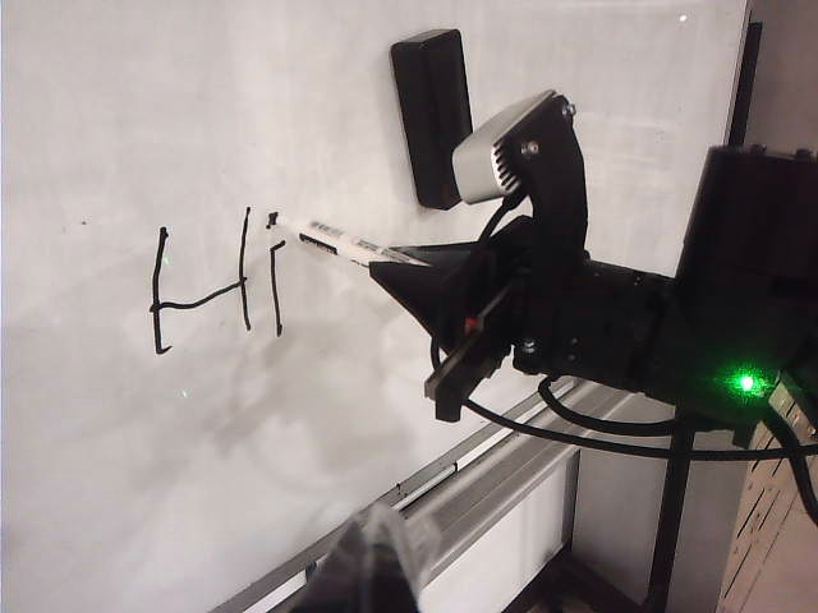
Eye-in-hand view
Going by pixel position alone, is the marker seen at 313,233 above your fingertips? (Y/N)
Y

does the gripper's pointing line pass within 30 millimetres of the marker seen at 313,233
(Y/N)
N

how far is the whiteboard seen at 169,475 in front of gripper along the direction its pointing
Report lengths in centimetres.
Roughly 20 centimetres

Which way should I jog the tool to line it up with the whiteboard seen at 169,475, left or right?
Left

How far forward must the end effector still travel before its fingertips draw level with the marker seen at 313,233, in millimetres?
Roughly 270 millimetres

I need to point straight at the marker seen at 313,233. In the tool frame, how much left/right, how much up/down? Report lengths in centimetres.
6 centimetres to the left, then 5 centimetres down

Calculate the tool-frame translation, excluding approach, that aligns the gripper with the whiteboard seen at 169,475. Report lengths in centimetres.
15 centimetres to the left, then 19 centimetres down

